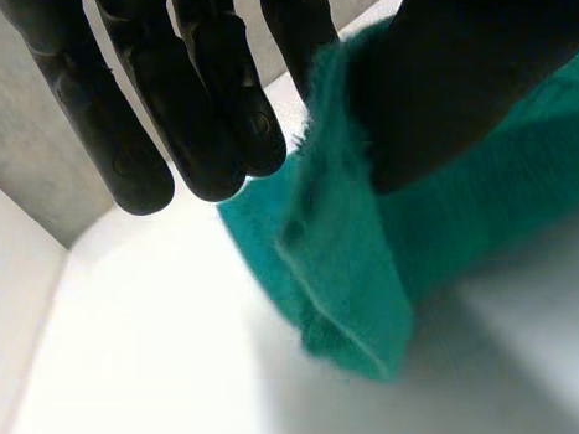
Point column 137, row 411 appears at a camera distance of 30.9 cm.
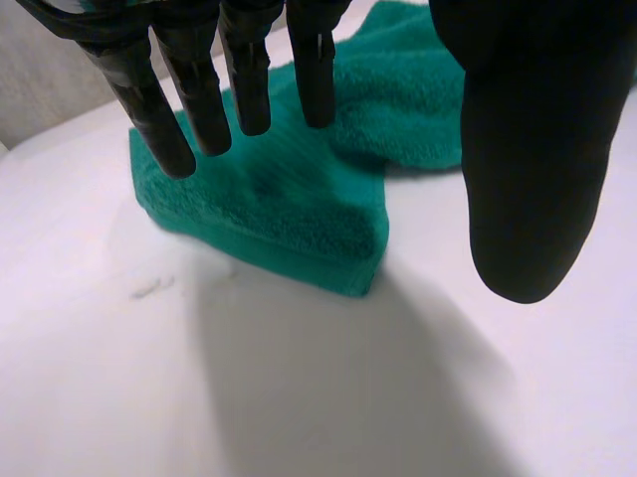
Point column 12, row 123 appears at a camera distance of 63.7 cm.
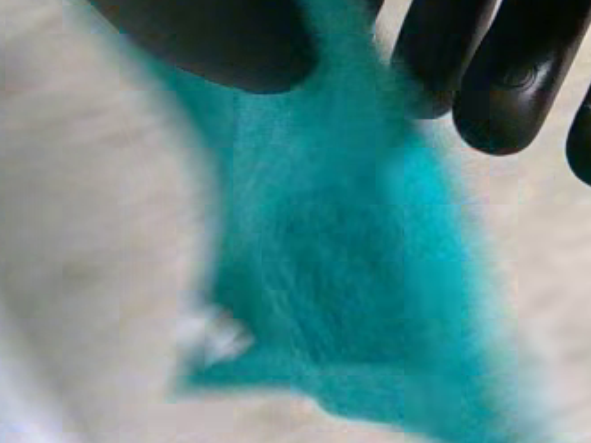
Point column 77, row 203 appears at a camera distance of 61.0 cm.
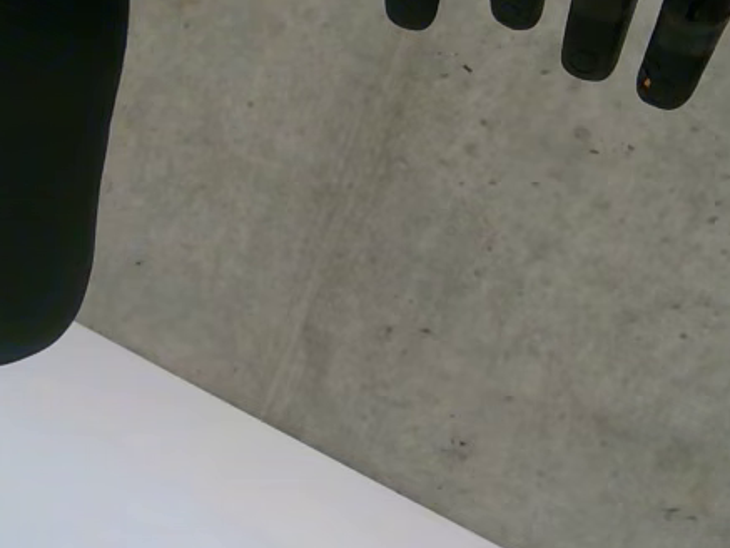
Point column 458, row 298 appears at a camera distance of 65.7 cm.
